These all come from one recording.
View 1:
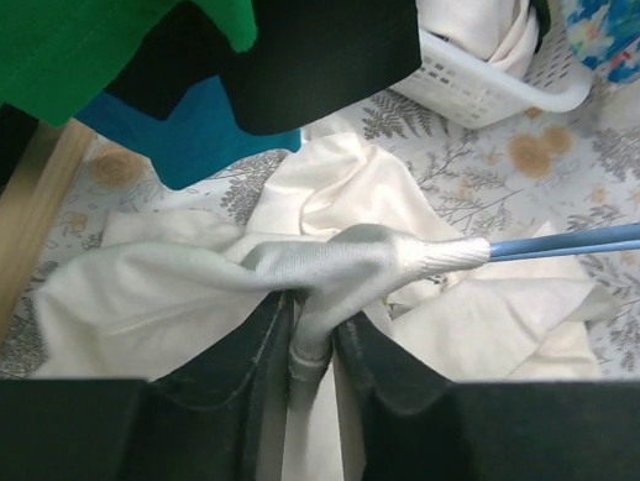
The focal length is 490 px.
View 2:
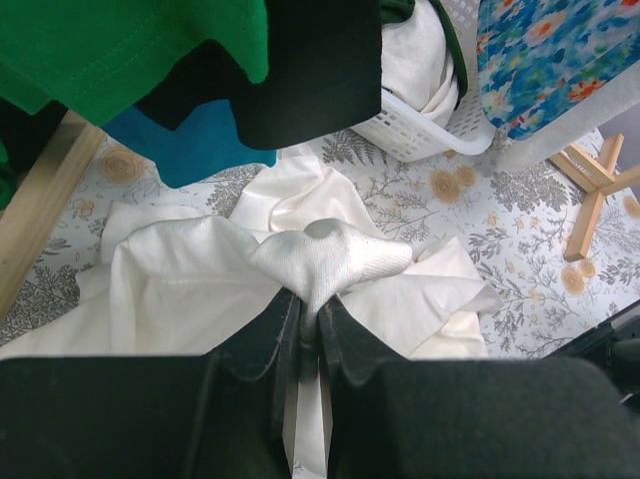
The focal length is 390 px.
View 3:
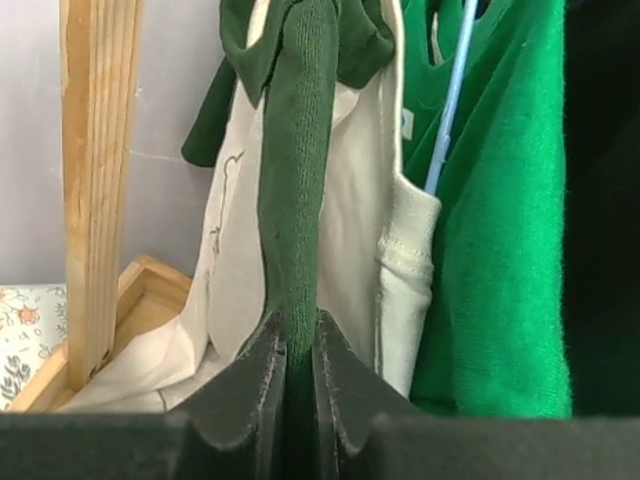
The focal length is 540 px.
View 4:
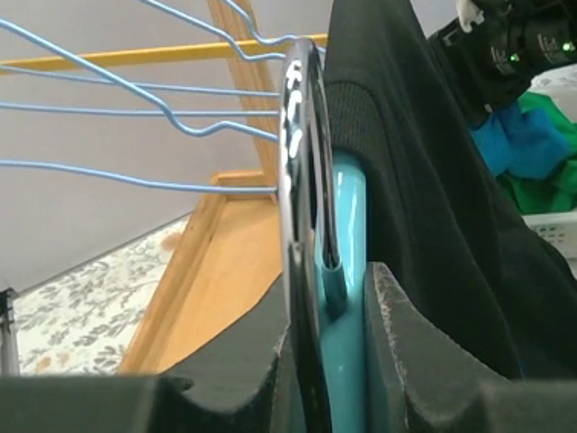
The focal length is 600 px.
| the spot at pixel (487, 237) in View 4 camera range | 0.273 m. |
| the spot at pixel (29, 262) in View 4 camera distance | 0.918 m. |
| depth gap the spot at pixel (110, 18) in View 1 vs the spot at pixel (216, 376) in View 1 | 0.049 m. |
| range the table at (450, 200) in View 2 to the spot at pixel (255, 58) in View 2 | 0.412 m. |
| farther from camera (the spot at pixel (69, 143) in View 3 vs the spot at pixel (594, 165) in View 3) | The spot at pixel (69, 143) in View 3. |
